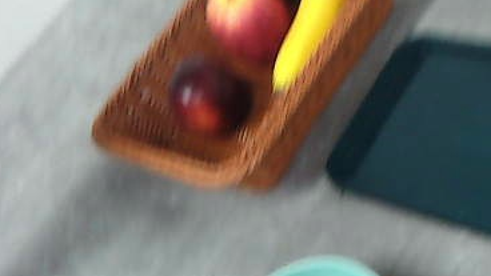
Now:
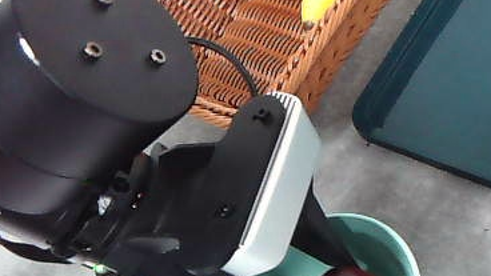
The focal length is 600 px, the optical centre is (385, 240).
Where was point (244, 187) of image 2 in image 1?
moved
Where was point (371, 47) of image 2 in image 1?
[341, 105]
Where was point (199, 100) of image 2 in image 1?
[178, 160]
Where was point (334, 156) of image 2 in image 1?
[310, 206]
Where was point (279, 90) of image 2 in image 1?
[255, 150]
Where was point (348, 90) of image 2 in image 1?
[321, 145]
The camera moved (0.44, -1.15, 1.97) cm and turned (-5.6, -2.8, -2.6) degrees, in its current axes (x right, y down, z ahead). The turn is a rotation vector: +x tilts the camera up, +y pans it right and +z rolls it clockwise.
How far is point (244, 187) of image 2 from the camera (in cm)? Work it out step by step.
In image 1: it moved, so can't triangulate
Estimated depth ≈ 22.6 cm
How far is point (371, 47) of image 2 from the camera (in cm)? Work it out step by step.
In image 1: (341, 105)
Lens distortion: small
Corrected for the turn = (341, 105) rotated by (5.6, 2.8, 2.6) degrees = (377, 41)
Parallax in x = 377 - 371 = 6 px, too small to triangulate
Estimated depth ≈ 48.7 cm
